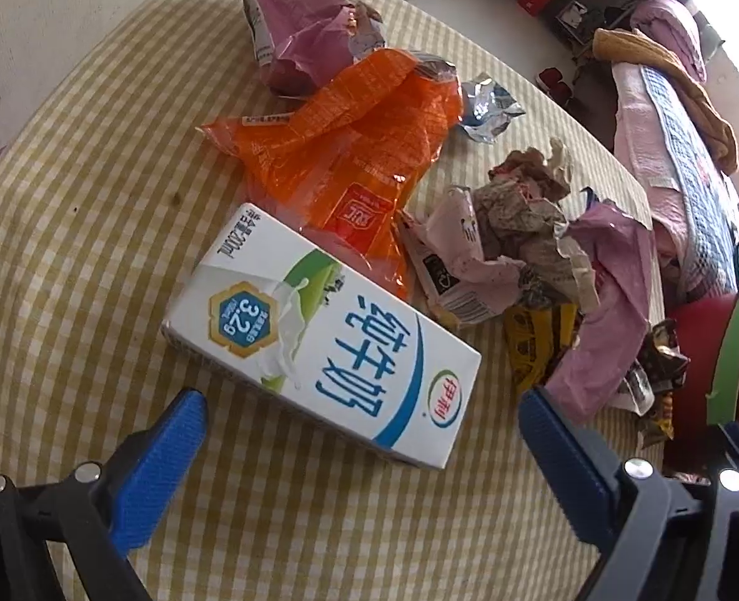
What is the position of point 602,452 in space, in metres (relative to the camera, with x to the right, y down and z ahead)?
(0.055, 0.037, 0.074)

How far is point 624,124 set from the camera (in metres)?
0.63

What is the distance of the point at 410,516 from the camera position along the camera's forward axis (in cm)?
16.1

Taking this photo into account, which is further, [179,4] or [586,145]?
[586,145]

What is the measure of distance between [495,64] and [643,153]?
433 mm

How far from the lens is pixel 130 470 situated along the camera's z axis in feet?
0.22

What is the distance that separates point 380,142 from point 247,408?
12.5 centimetres

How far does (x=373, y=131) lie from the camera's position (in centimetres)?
15.8

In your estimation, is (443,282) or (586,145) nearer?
(443,282)

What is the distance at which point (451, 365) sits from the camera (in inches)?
5.63

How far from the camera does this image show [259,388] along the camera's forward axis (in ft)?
0.37

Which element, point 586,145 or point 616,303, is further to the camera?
point 586,145

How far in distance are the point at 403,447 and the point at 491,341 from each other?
0.10 m

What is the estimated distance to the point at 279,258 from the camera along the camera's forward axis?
123 millimetres

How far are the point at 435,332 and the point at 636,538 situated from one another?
0.346ft

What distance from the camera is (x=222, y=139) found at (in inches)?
5.96

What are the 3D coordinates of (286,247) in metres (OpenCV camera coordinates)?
(-0.028, -0.017, 0.125)

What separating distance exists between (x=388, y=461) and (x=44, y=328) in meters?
0.16

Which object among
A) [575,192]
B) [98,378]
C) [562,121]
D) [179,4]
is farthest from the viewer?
[562,121]

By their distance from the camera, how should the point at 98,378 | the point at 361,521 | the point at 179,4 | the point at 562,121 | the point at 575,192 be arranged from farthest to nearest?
the point at 562,121, the point at 575,192, the point at 179,4, the point at 361,521, the point at 98,378

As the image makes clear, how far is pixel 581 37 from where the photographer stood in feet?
5.25

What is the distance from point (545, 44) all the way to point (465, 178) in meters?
2.01

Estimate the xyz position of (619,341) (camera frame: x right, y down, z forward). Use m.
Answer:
(0.135, 0.024, 0.176)
